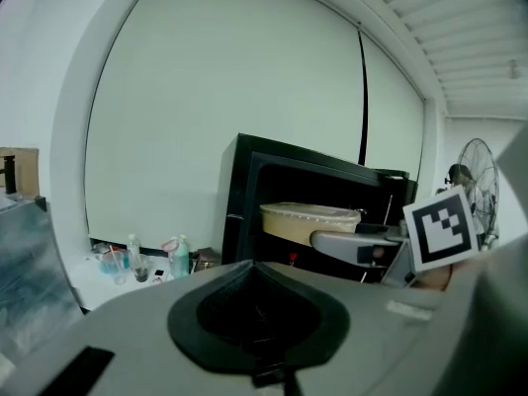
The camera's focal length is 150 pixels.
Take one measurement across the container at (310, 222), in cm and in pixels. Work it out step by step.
Actual span ≈ 13.9 cm
Edge pixels: (262, 219), (355, 230)
Apparent span = sqrt((355 - 262)^2 + (230 - 219)^2) = 94 px
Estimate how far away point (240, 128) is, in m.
0.725
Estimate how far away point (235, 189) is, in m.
0.195
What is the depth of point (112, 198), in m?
0.616
